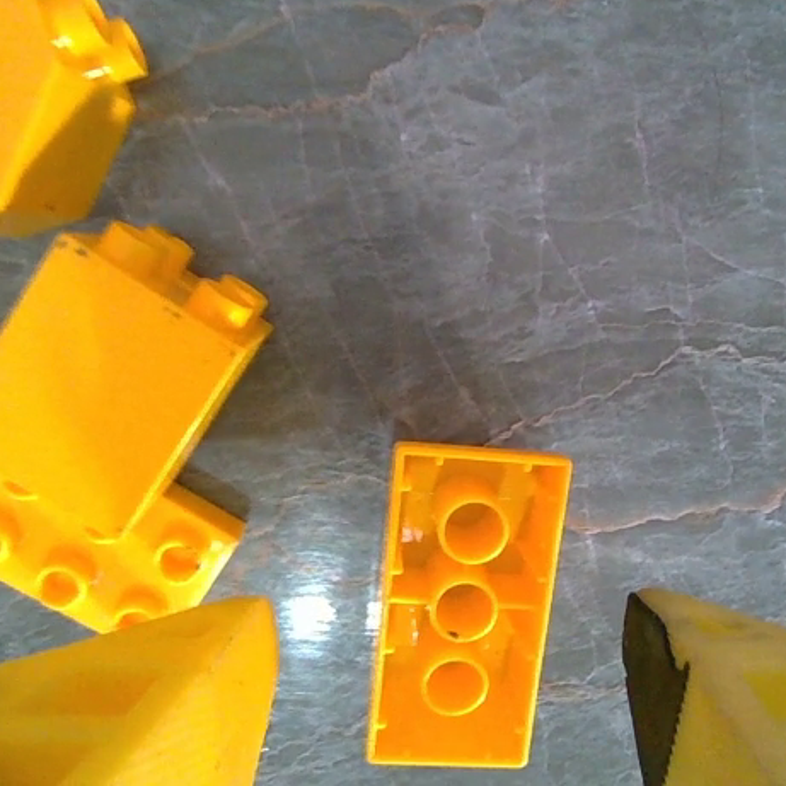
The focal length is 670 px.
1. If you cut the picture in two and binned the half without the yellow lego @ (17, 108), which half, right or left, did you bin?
right
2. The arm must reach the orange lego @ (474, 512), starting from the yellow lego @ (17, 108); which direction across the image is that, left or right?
right
